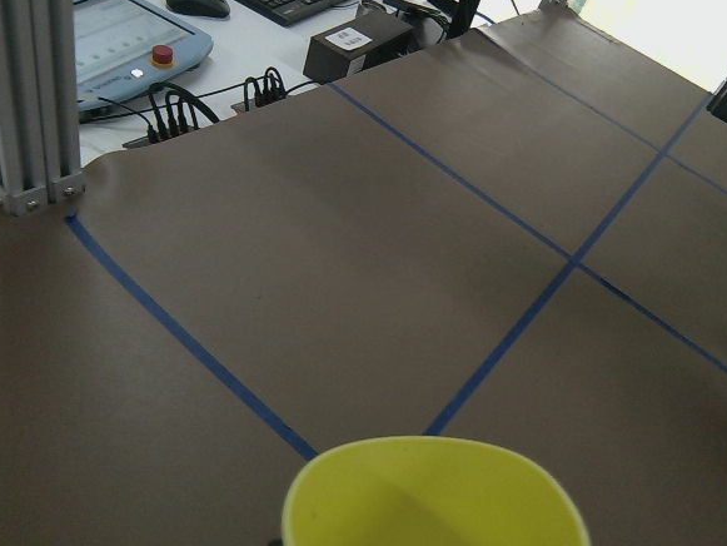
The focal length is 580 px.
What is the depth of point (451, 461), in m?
0.199
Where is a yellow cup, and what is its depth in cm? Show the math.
Location: (418, 490)
Opposite edges: (289, 490), (563, 490)
Apparent span = 563 - 289 = 274 px
Real span ≈ 8.6 cm
Depth = focal length * real span / apparent span = 580 * 8.6 / 274 = 18.2 cm
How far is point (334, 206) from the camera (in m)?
0.627
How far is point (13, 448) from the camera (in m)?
0.370
